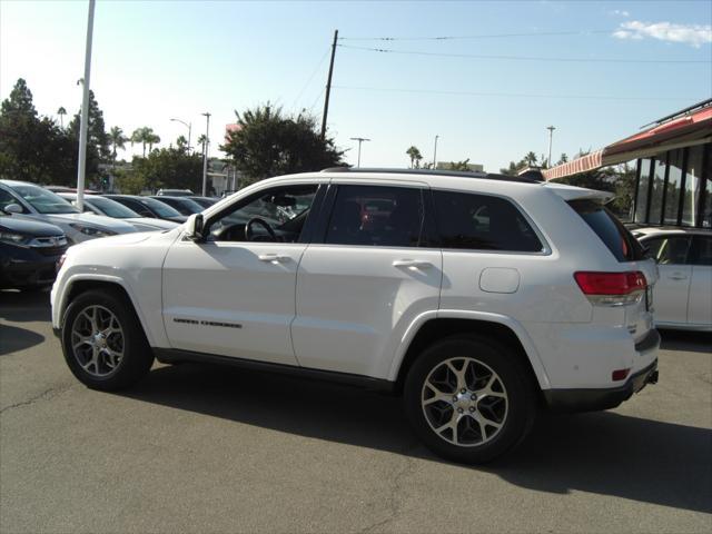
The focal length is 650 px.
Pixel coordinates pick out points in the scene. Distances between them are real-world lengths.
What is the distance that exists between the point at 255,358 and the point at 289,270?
2.40ft

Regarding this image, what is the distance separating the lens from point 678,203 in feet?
56.6

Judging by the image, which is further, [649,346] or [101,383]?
[101,383]

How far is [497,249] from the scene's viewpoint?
413cm

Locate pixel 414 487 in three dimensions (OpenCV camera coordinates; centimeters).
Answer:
(35, 131, 386)

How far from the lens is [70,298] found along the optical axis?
557 cm

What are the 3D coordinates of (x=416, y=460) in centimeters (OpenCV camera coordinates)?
(40, 127, 429)

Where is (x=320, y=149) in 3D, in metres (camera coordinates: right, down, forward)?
(-1.93, -6.46, 35.91)

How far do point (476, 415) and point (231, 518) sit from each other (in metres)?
1.64

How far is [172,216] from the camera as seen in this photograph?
17.3 meters

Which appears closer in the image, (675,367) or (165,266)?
(165,266)

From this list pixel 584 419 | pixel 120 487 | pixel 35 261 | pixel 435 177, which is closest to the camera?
pixel 120 487

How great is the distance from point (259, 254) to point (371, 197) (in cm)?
90

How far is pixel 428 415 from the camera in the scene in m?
4.25

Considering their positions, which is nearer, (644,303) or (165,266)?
(644,303)

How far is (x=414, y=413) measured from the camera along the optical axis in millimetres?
4270

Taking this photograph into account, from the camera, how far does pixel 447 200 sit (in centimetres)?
438

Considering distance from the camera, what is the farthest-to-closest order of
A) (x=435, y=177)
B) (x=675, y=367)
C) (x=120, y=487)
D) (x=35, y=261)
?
(x=35, y=261) > (x=675, y=367) > (x=435, y=177) > (x=120, y=487)

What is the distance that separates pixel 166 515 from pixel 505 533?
1.77 m

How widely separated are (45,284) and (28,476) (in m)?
6.34

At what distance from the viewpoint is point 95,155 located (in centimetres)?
4100

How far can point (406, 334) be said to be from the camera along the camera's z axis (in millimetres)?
4219

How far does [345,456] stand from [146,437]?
139cm
